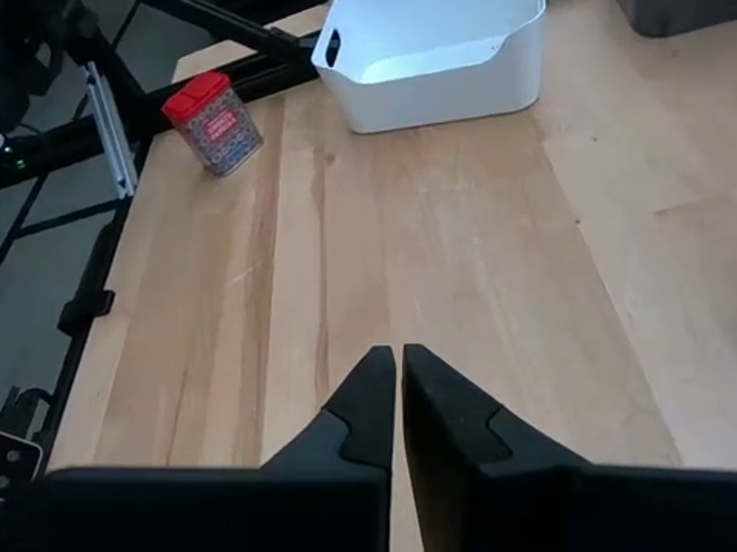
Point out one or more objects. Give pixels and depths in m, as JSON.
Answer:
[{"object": "black frame rails", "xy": [132, 101], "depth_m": 0.591}, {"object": "lone red container", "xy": [212, 123], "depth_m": 0.482}]

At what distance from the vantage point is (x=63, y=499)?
3.5cm

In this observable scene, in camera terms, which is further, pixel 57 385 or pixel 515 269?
pixel 57 385

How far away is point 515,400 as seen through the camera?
0.965 ft

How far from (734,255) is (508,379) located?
0.156 meters

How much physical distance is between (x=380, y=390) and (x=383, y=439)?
16 mm

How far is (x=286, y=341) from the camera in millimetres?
369

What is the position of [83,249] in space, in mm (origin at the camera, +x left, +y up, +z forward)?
(1187, 112, 2008)

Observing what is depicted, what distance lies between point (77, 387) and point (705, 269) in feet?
1.540

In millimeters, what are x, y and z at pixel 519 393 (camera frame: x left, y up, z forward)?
(-89, -69, 296)

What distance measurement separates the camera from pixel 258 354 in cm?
36.9

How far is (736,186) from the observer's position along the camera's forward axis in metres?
0.333

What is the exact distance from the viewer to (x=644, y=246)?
32.8 cm

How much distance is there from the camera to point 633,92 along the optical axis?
1.352 feet

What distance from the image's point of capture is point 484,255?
1.186 ft

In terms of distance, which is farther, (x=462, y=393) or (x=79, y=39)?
(x=79, y=39)

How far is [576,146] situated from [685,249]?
0.396ft

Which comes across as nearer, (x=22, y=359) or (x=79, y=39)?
(x=79, y=39)
